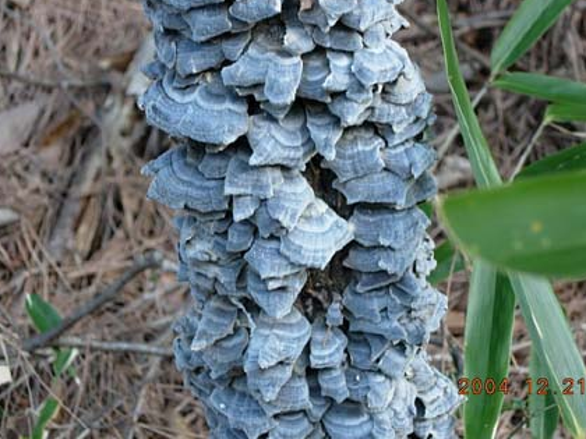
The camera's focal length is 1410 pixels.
Looking at this photo, what's the depth of the twig @ column 113, row 346?
Options: 33.1 in | 63.4 in | 121.8 in
33.1 in
The twig @ column 113, row 346 width, in inches?
0.2 in
Which one is more in the foreground, the green grass blade @ column 462, row 94 or the fallen brown leaf @ column 4, row 130?
Options: the fallen brown leaf | the green grass blade
the green grass blade
